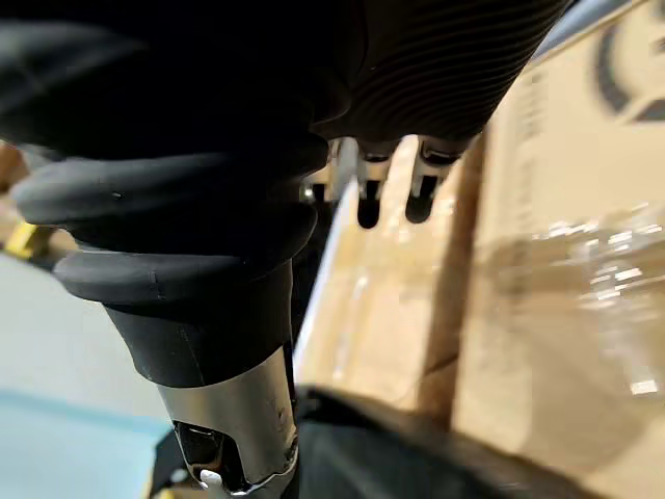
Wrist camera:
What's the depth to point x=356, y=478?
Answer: 10.7 centimetres.
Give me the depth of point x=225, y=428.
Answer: 7.9 centimetres.
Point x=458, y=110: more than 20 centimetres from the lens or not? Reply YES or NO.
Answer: NO.
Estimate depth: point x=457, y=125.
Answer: 8.9 centimetres.
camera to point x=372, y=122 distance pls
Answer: 8.8 centimetres.
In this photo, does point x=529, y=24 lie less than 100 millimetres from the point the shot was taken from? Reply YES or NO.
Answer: YES.
